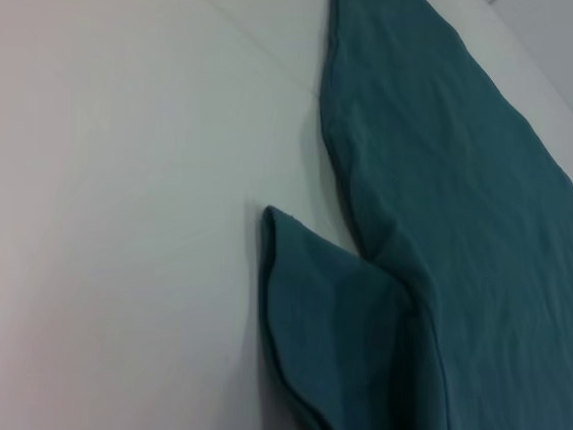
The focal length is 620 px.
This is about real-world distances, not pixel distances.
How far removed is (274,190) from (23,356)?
0.443 ft

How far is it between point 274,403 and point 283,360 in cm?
1.6

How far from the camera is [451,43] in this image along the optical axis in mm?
595

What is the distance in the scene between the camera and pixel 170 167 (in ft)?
0.721

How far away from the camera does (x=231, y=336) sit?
206 millimetres

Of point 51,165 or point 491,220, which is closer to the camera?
point 51,165

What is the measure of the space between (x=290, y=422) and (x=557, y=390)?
257 mm

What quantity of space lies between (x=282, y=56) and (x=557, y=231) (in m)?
0.370

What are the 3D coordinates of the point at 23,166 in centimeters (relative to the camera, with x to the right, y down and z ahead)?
(-7.4, -1.4, 17.3)

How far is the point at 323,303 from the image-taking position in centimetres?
24.9

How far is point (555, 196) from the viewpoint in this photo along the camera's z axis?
63.2 cm

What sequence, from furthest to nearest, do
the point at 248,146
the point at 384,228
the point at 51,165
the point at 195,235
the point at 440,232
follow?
the point at 440,232 → the point at 384,228 → the point at 248,146 → the point at 195,235 → the point at 51,165

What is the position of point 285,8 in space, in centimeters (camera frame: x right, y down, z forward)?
(-0.1, -12.0, 35.8)

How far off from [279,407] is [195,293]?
1.88 inches

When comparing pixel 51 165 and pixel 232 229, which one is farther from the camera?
pixel 232 229

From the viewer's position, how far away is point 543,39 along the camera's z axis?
3.038ft

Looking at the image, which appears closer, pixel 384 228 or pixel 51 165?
pixel 51 165

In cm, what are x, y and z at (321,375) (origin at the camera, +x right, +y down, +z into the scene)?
(1.3, 6.0, 23.1)

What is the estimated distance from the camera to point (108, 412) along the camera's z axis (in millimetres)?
160

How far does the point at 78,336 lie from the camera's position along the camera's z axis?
163 millimetres

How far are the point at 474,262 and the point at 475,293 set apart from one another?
29mm

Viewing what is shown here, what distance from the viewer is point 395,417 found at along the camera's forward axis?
0.246 m

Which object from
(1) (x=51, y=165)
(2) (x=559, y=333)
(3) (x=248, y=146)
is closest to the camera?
(1) (x=51, y=165)
